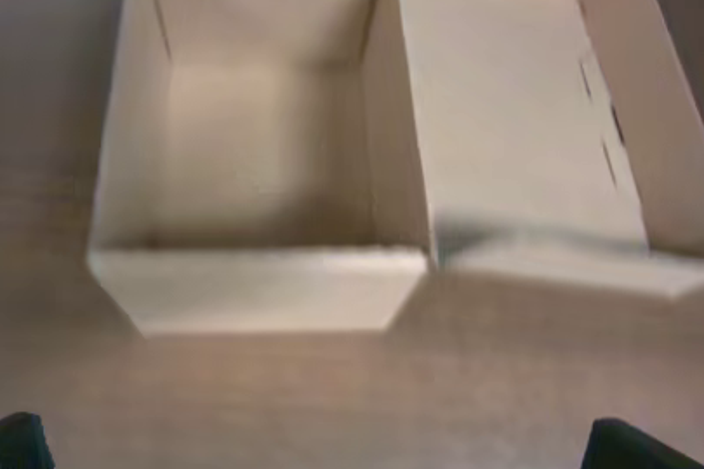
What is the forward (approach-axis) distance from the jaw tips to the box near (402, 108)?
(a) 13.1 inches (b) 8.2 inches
b
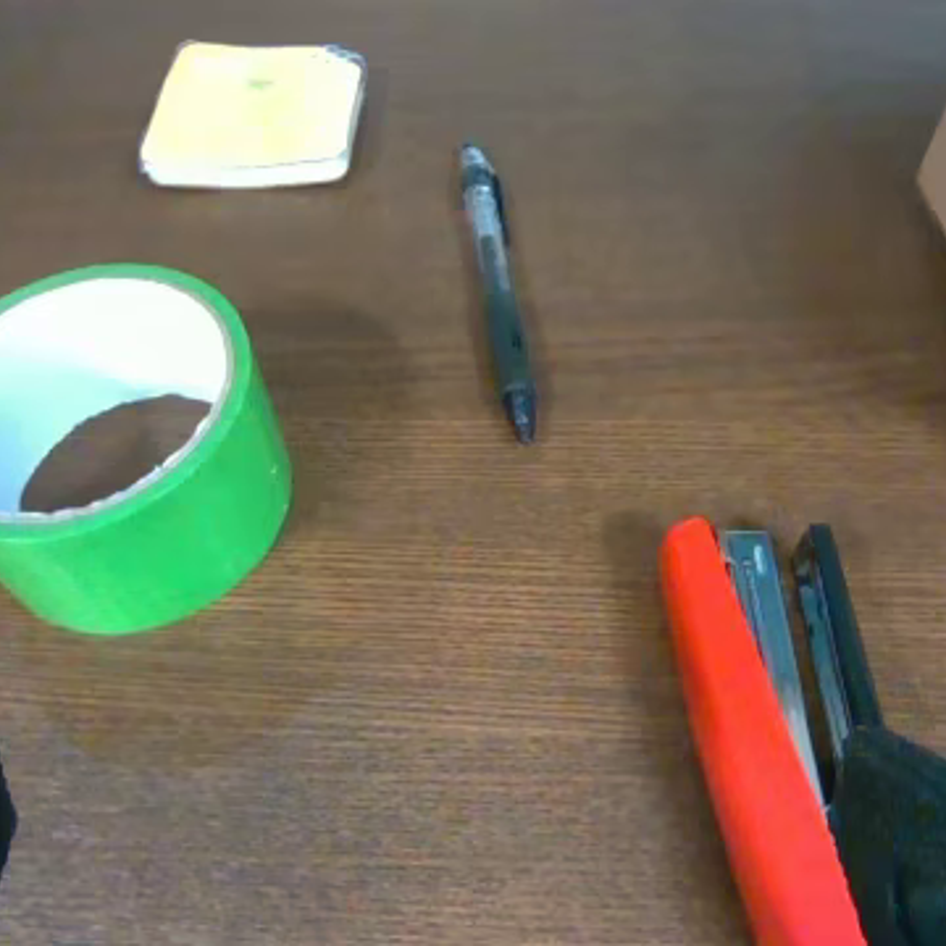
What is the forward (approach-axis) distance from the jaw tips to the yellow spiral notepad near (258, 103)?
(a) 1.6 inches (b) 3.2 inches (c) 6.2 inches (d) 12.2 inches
d
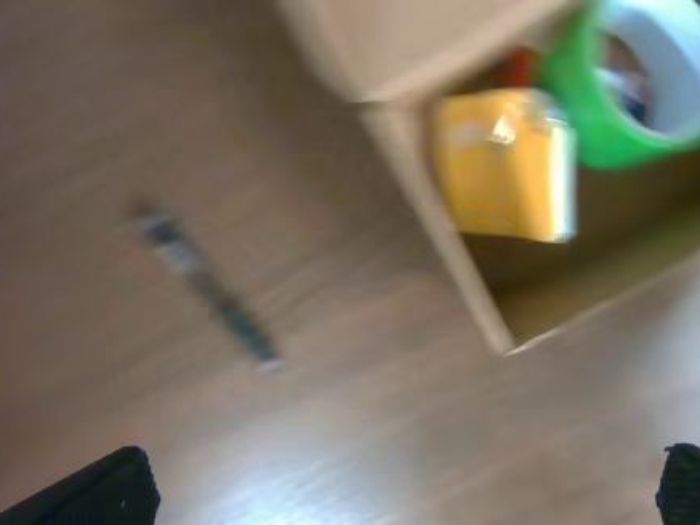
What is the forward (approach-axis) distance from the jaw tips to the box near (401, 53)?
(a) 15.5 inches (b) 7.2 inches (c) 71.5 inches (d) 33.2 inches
b
